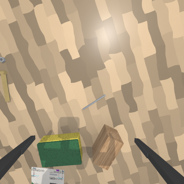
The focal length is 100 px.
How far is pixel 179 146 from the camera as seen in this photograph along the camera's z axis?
23.8cm

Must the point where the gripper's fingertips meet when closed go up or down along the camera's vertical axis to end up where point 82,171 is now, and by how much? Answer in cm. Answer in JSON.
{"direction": "down", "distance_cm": 14.7}

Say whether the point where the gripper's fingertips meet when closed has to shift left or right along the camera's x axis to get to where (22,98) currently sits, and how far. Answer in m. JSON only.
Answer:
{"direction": "left", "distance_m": 0.149}

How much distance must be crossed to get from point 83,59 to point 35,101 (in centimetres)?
14.3

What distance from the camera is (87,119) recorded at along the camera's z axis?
0.223 meters

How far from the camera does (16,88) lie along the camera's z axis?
0.208 m

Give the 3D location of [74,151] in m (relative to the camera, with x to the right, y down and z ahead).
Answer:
(-0.037, 0.122, 0.200)

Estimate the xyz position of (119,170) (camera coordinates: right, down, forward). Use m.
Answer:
(0.066, 0.192, 0.246)

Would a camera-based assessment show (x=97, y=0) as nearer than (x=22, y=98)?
Yes

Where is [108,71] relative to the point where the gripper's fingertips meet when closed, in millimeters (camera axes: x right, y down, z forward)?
(42, -95, 99)

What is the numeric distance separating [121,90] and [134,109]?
5.1cm

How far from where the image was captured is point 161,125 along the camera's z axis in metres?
0.229

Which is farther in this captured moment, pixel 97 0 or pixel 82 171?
pixel 82 171

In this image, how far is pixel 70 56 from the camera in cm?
20.0

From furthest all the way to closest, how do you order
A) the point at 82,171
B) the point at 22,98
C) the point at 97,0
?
1. the point at 82,171
2. the point at 22,98
3. the point at 97,0

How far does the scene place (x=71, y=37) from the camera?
194 mm

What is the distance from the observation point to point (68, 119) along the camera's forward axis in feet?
0.727

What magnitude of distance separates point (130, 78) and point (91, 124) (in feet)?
0.433

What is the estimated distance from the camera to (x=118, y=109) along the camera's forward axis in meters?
0.220

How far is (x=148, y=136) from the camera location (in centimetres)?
23.3

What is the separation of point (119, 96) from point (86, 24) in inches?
6.29

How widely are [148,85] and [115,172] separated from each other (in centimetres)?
22.2

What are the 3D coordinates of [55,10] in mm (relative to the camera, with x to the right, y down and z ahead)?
(-72, -158, 185)

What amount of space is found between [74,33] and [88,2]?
0.060 meters

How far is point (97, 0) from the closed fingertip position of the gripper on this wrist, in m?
0.237

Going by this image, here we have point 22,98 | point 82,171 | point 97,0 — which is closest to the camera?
point 97,0
